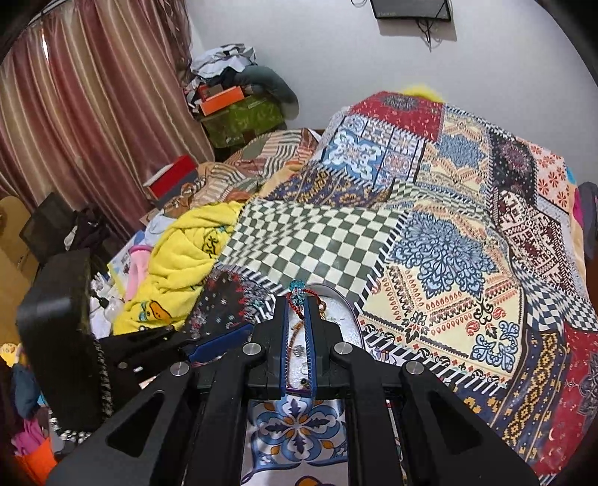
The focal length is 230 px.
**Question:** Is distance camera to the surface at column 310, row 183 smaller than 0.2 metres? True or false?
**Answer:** False

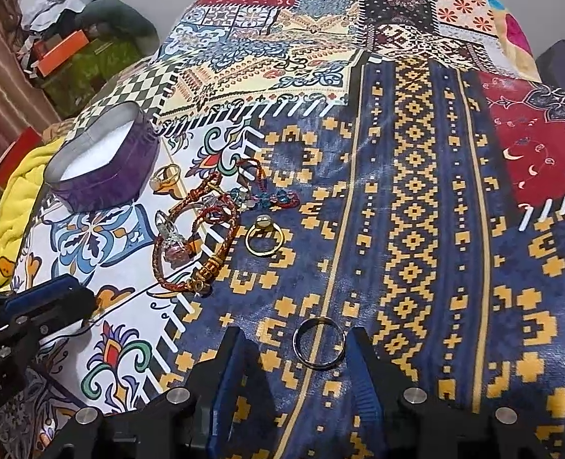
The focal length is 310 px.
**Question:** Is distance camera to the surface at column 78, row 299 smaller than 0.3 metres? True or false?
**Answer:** True

